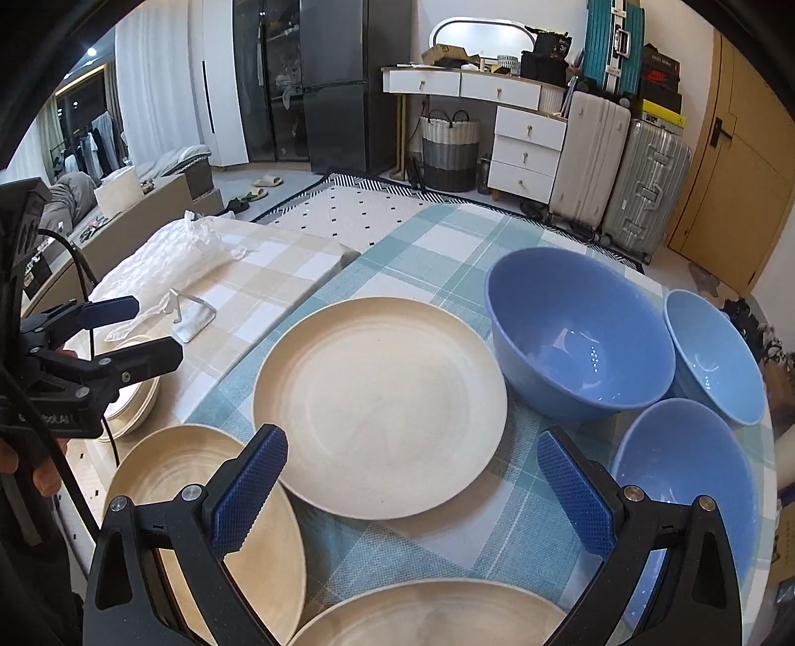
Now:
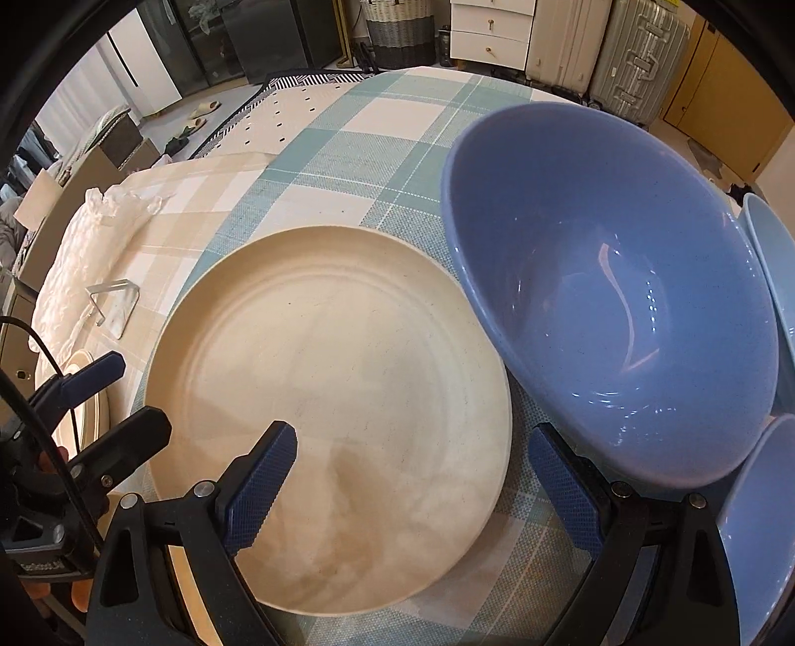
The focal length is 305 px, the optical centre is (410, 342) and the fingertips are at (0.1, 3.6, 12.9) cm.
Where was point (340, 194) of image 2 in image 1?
[412, 286]
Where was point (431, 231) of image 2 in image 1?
[470, 317]
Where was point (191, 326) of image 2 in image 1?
[293, 348]
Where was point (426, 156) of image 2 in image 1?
[468, 273]
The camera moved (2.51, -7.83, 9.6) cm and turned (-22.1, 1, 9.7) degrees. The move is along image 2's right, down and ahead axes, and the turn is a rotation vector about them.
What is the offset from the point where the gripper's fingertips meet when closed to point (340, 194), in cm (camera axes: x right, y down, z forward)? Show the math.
In image 1: (412, 286)
Lens distortion: too large to triangulate
Estimated depth: about 18.6 cm
Right of the camera: about -4.7 cm
Down from the camera: about -10.1 cm
Offset = (right, down, depth) - fingertips = (-4.7, -10.1, 18.6) - (0.1, 3.6, 12.9) = (-4.8, -13.7, 5.7) cm
Between the fingers? no
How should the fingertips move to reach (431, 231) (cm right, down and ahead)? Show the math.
In image 1: (470, 317)
Lens distortion: too large to triangulate
Estimated depth: about 17.2 cm
Right of the camera: about 1.2 cm
Down from the camera: about -6.6 cm
Offset = (right, down, depth) - fingertips = (1.2, -6.6, 17.2) - (0.1, 3.6, 12.9) = (1.1, -10.2, 4.3) cm
Between the fingers? no
